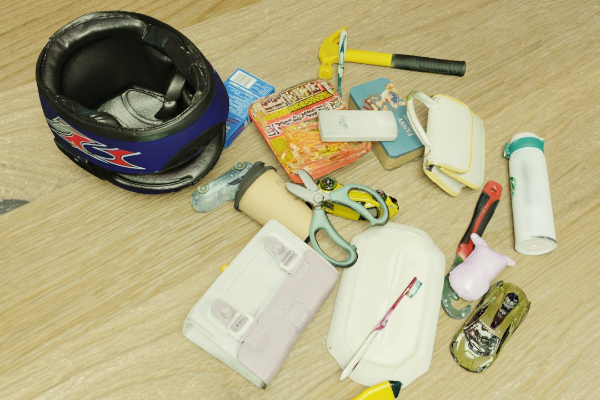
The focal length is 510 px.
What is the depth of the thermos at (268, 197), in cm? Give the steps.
Edges: (238, 183), (310, 226)
Physical size across the line of sight ≈ 13.5 cm
Size in the image = √((310 − 238)² + (226 − 183)²) = 84 px
Depth = focal length × physical size ÷ size in the image = 510 × 13.5 ÷ 84 = 82.0 cm
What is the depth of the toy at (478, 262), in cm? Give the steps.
Edges: (494, 250), (460, 297)
Physical size across the line of sight ≈ 9.3 cm
Size in the image = √((494 − 460)² + (297 − 250)²) = 58 px
Depth = focal length × physical size ÷ size in the image = 510 × 9.3 ÷ 58 = 81.8 cm
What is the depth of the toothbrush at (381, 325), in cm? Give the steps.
Edges: (418, 279), (340, 380)
Physical size across the line of sight ≈ 18.4 cm
Size in the image = √((418 − 340)² + (380 − 279)²) = 128 px
Depth = focal length × physical size ÷ size in the image = 510 × 18.4 ÷ 128 = 73.3 cm
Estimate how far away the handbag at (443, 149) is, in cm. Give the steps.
Edges: (421, 92), (452, 196)
Physical size across the line of sight ≈ 18.9 cm
Size in the image = √((452 − 421)² + (196 − 92)²) = 109 px
Depth = focal length × physical size ÷ size in the image = 510 × 18.9 ÷ 109 = 88.4 cm
